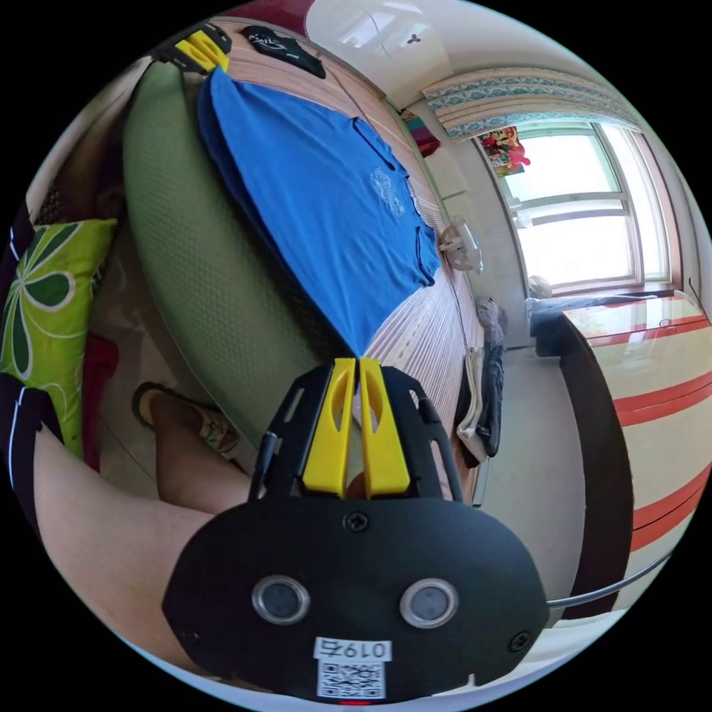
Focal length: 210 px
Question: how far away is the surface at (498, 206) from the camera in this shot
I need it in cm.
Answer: That's 143.6 centimeters.

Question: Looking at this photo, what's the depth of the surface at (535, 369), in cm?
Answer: Estimated at 181.0 centimeters.

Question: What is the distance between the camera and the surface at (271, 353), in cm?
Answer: 24.5 centimeters, roughly.

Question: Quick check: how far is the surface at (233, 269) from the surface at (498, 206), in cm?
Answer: 244.2 centimeters or so.

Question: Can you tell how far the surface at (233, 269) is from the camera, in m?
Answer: That's 0.206 meters.

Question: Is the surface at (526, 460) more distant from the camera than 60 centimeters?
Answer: yes

